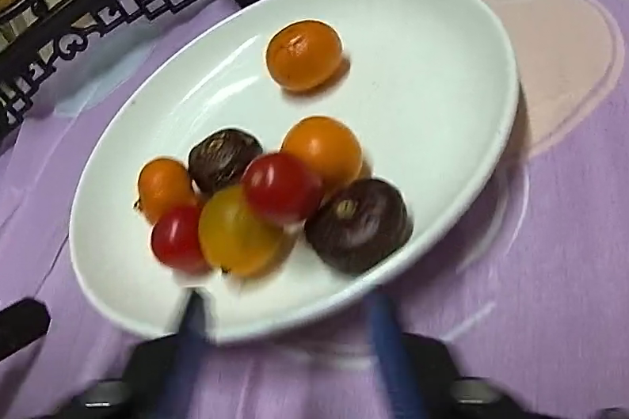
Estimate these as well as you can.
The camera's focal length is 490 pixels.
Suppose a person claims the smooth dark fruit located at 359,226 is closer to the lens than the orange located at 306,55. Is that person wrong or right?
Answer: right
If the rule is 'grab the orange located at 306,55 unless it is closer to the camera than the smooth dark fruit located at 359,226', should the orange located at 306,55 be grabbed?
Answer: yes
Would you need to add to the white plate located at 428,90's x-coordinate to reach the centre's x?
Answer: no
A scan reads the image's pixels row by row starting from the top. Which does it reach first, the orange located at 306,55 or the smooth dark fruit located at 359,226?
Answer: the orange
